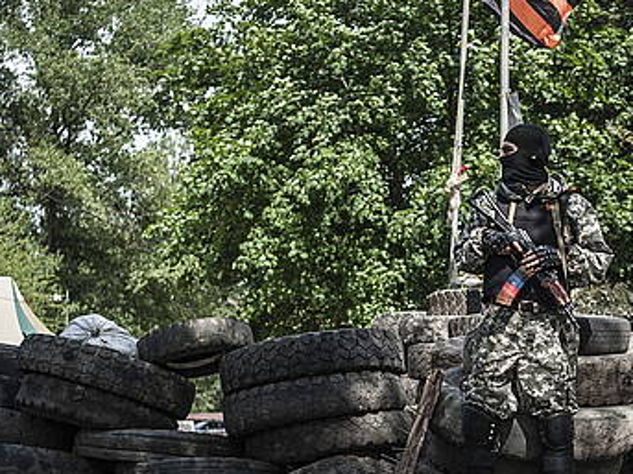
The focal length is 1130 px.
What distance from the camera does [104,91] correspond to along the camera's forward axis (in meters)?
45.7

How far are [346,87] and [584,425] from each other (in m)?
19.1

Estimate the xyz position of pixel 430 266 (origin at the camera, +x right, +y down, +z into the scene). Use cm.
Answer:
(239, 62, 2342)

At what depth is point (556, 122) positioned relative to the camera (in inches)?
907

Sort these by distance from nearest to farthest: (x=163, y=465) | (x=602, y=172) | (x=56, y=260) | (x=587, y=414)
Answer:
(x=587, y=414) < (x=163, y=465) < (x=602, y=172) < (x=56, y=260)

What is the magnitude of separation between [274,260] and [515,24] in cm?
948

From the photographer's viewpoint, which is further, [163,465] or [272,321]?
[272,321]

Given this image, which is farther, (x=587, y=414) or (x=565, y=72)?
(x=565, y=72)

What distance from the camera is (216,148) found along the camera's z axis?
25254mm

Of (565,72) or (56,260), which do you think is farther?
(56,260)

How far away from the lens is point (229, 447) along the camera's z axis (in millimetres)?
8413

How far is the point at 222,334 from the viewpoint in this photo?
843 cm

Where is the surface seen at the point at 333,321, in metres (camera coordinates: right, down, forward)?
(0.38, 1.93, 25.56)

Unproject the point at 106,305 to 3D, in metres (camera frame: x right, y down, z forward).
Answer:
(-8.51, 2.80, 46.86)

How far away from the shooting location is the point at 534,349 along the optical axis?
6571 millimetres

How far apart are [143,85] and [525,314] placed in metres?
41.6

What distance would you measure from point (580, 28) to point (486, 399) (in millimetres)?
19527

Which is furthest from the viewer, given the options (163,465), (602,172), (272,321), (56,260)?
(56,260)

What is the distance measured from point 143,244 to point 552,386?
4119 cm

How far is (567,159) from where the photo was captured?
74.9 feet

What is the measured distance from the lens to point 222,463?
8.01 m

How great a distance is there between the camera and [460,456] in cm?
688

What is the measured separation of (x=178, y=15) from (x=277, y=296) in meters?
28.2
